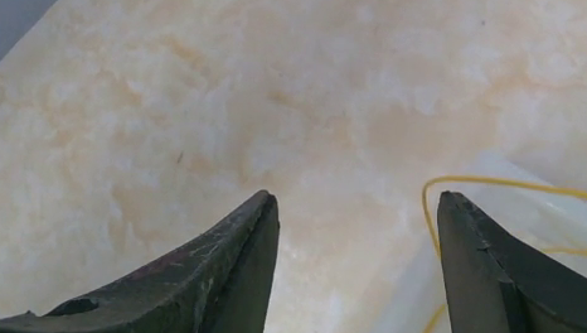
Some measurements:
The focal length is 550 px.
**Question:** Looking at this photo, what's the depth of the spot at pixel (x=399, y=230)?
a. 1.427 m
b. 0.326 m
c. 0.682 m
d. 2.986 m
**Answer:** b

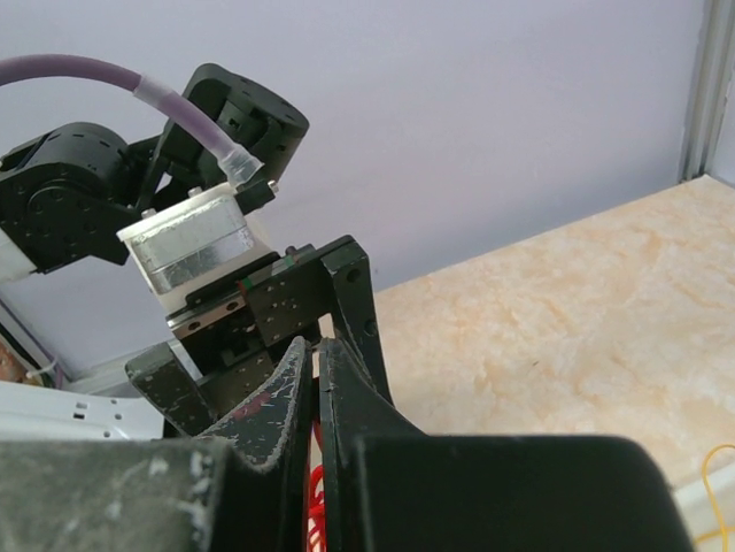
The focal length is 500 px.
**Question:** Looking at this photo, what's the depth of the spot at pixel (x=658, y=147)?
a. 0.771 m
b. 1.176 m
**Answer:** a

